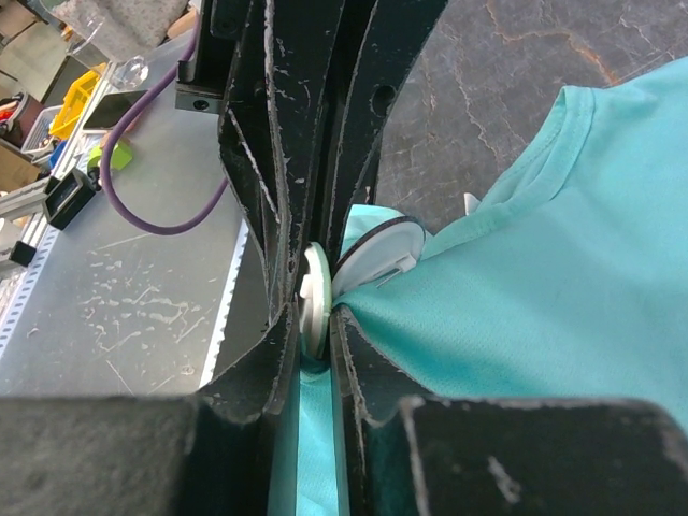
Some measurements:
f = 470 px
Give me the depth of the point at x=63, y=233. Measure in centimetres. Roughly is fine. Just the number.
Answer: 59
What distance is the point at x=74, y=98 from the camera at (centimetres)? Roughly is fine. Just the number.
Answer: 265
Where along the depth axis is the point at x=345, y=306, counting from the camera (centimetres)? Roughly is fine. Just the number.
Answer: 14
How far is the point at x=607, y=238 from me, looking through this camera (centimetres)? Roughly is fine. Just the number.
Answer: 25
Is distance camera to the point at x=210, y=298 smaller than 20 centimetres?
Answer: Nope.
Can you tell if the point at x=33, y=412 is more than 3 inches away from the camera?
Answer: Nope.
